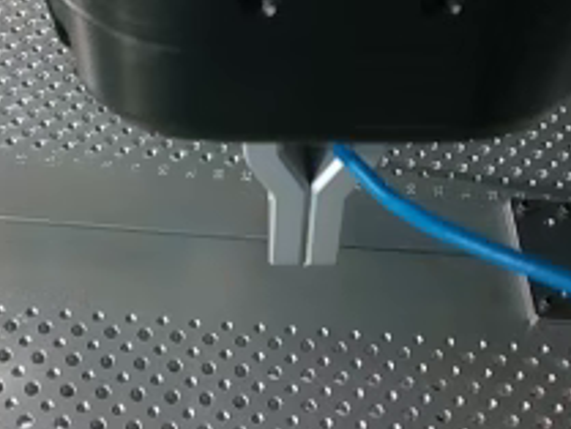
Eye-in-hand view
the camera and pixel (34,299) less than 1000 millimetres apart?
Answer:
yes
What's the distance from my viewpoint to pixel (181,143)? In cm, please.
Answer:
It's 60.4 centimetres away.
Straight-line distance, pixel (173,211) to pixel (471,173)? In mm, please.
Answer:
Best guess: 224 millimetres.
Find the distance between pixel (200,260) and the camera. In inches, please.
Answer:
21.3 inches.
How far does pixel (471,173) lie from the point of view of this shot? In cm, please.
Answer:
The camera is 62.2 centimetres from pixel (471,173).
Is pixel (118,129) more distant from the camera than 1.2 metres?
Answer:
no
